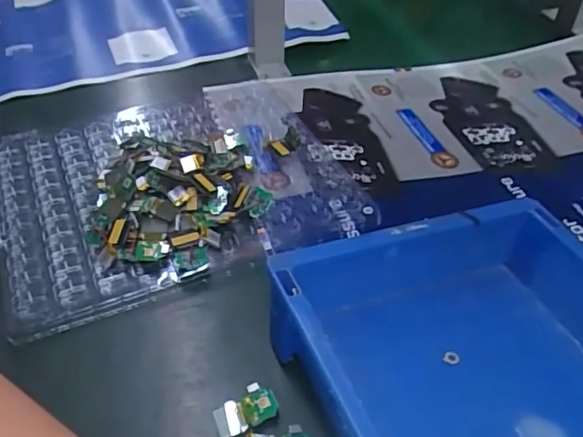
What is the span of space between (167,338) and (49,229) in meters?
0.156

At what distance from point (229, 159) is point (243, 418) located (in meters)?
0.244

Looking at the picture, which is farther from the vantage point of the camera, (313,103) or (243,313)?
(313,103)

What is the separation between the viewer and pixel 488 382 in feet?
1.139

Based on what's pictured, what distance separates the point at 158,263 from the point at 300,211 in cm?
12.7

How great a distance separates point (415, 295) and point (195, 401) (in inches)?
6.68

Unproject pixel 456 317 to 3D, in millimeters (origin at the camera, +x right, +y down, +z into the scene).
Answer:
(115, 69, 385)

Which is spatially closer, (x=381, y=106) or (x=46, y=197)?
(x=46, y=197)

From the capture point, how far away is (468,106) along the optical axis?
2.122 feet

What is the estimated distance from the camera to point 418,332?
37.0 cm

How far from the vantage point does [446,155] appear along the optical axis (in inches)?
22.23

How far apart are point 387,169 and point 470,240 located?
15.7cm

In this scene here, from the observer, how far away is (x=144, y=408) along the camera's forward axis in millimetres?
336

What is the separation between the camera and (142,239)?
1.404 ft

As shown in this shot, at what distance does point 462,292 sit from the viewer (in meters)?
0.407

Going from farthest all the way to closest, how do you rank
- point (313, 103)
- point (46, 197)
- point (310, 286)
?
point (313, 103)
point (46, 197)
point (310, 286)

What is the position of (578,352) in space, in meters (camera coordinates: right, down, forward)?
(0.192, 0.090, 0.372)

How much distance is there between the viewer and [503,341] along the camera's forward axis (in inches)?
14.58

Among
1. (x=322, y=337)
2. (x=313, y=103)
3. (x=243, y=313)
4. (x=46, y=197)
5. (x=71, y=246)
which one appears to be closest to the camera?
(x=322, y=337)

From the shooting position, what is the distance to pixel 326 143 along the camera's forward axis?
55.7cm

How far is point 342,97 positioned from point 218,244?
0.291m

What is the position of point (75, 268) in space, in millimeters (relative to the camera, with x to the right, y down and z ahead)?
(-167, 39, 417)

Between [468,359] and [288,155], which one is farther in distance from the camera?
[288,155]
